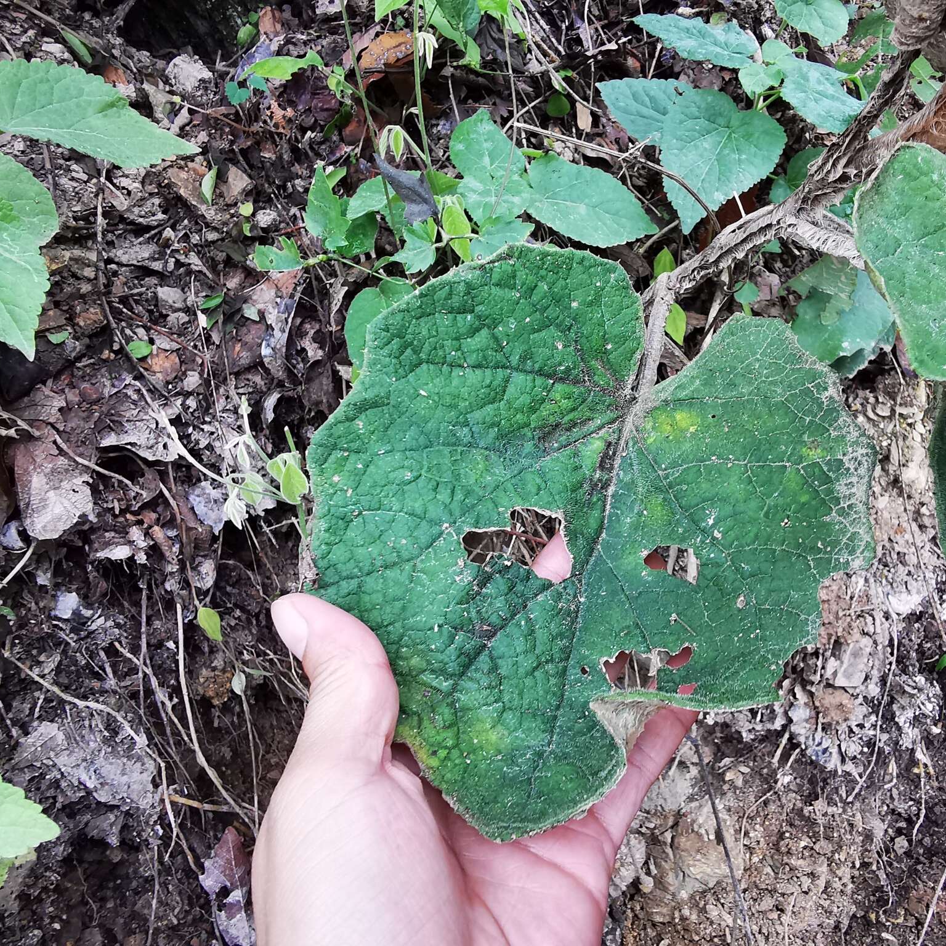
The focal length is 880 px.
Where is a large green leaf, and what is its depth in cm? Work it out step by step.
Location: (615, 488)
Endpoints: (388, 650), (812, 362)
Size in the image = √((812 - 388)² + (650 - 362)²) = 513 px
True size ≈ 10.9 cm
Depth = focal length × true size / size in the image = 880 × 10.9 / 513 = 18.7 cm
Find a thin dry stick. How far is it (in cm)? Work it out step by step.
Location: (193, 728)
Endpoints: (175, 605), (255, 836)
Size in the image = √((255 - 175)² + (836 - 605)²) = 244 px
True size ≈ 6.9 cm
Depth = focal length × true size / size in the image = 880 × 6.9 / 244 = 24.9 cm
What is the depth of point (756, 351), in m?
0.19
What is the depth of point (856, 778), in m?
0.28
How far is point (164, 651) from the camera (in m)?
0.24
